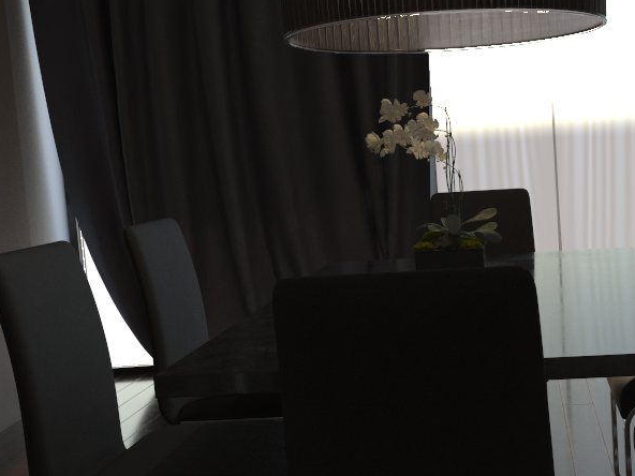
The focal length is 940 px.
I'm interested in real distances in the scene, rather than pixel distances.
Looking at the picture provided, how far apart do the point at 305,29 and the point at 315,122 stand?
2.77m

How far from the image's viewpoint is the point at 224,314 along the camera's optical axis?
4955 mm

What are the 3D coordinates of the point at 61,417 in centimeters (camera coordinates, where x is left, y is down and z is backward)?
(54, 39, -216)

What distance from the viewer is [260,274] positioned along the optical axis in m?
4.98

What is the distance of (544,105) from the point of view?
495 centimetres

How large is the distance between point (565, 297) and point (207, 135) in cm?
310

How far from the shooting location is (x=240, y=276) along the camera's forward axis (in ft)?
16.0

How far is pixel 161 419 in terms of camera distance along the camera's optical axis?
14.4ft

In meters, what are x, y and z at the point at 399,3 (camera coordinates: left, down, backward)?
(-0.17, -0.49, -1.97)

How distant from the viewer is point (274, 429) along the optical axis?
2.31 m

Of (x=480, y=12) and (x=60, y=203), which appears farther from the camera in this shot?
(x=60, y=203)

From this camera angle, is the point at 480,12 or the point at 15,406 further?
the point at 15,406

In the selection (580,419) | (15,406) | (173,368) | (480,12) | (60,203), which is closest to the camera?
(173,368)

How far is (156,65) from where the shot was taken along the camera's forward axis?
4.89 m

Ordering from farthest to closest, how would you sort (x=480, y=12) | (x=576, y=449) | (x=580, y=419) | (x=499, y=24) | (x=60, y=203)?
(x=60, y=203) → (x=580, y=419) → (x=576, y=449) → (x=499, y=24) → (x=480, y=12)

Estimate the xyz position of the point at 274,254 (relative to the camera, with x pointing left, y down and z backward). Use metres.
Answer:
(0.22, 0.09, -4.99)

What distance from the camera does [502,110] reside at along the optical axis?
5.00 metres

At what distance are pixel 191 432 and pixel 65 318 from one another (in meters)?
0.40

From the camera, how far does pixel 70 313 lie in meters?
2.28

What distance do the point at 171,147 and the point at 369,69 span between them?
1069mm

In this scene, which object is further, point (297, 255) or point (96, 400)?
point (297, 255)

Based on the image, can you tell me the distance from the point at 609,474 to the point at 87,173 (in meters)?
3.20

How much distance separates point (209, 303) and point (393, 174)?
114cm
